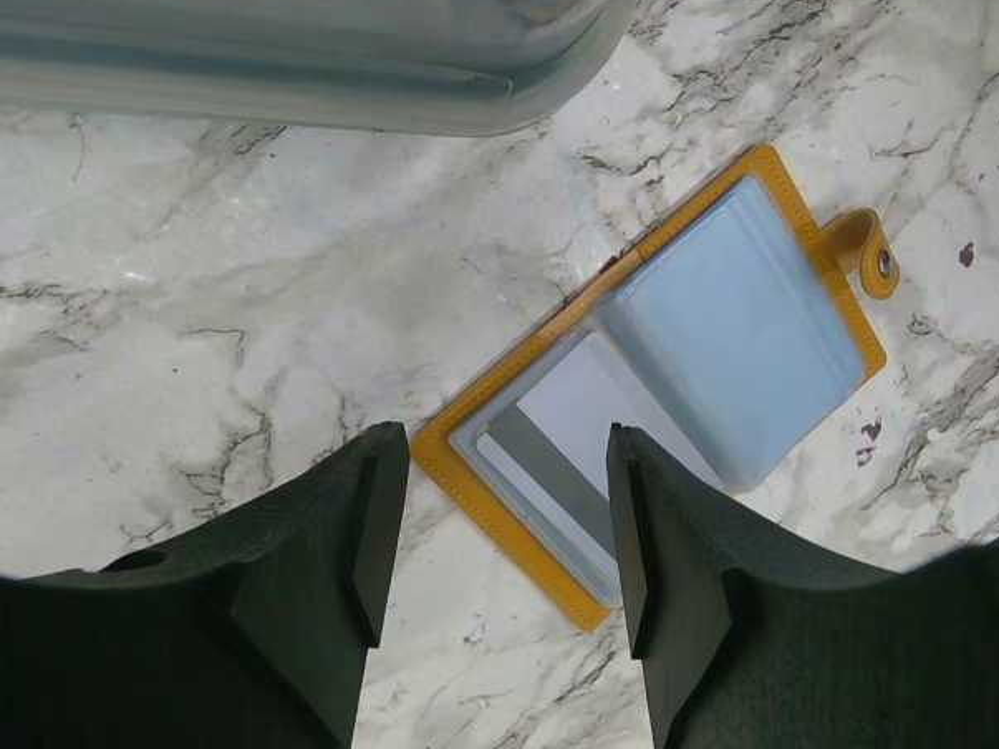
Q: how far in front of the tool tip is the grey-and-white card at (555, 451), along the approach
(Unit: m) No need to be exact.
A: 0.03 meters.
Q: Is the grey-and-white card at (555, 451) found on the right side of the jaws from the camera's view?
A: Yep.
